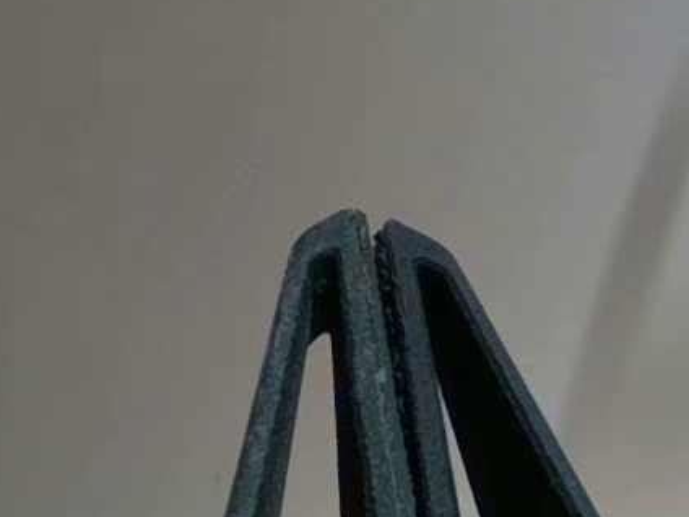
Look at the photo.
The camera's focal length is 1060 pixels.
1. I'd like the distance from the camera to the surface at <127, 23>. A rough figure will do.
~48 centimeters
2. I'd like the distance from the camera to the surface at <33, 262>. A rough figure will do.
~56 centimeters
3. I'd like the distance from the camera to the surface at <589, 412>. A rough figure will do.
~71 centimeters
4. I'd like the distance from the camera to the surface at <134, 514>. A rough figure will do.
~70 centimeters
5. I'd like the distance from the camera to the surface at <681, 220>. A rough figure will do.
~61 centimeters
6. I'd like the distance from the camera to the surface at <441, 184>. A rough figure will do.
~57 centimeters
